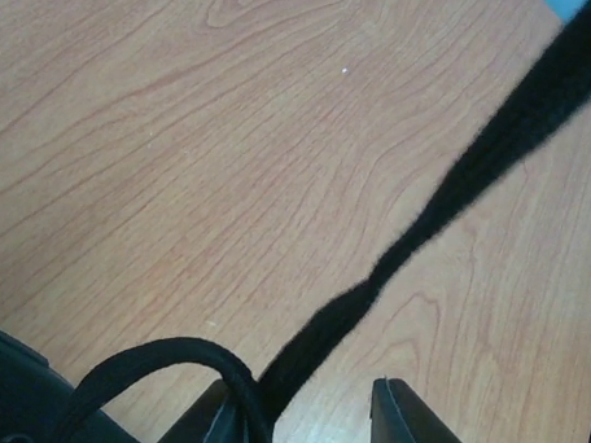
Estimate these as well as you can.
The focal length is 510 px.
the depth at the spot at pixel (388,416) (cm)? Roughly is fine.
About 8cm from the camera.
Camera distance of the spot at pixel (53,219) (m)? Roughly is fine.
About 0.19m.
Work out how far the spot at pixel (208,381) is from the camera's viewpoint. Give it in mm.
The camera is 196mm from the spot at pixel (208,381).
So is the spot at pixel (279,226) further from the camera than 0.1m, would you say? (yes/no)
Yes
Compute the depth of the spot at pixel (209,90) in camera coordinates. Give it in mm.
That's 242mm.
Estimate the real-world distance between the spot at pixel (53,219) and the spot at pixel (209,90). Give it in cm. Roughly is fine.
I get 10cm.
